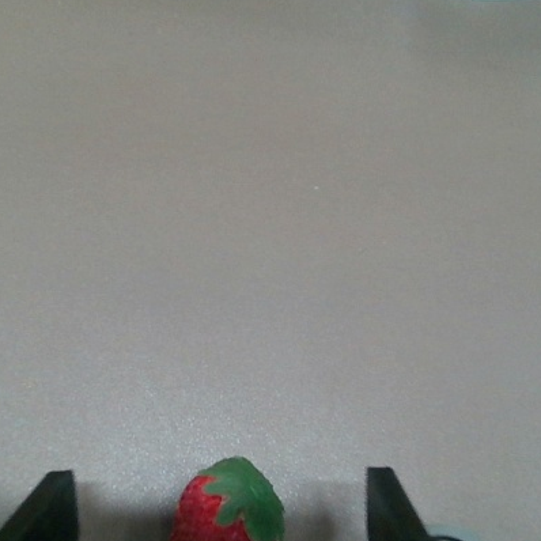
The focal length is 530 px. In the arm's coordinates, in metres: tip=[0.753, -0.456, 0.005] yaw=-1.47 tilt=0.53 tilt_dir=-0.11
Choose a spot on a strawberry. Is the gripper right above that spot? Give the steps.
Strawberry: pixel (229, 525)
Going straight down, the gripper lands at: (222, 494)
Offset right in the image: about 0.000 m
Offset up in the image: about -0.009 m
Image right, in the arm's axes = (cos(yaw), sin(yaw)) = (cos(-1.47), sin(-1.47)) = (0.101, -0.995)
Image up, in the arm's axes = (-sin(yaw), cos(yaw)) = (0.995, 0.101)
Move = offset right * image right + offset up * image up = 0.000 * (0.101, -0.995) + (-0.009) * (0.995, 0.101) = (-0.009, -0.001) m
Target = tip + move = (0.753, -0.456) + (-0.009, -0.001) = (0.744, -0.457) m
Length of the move = sqrt((-0.009)^2 + (-0.001)^2) = 0.009 m
Lined up (within 0.02 m)? 0.009 < 0.02, so yes
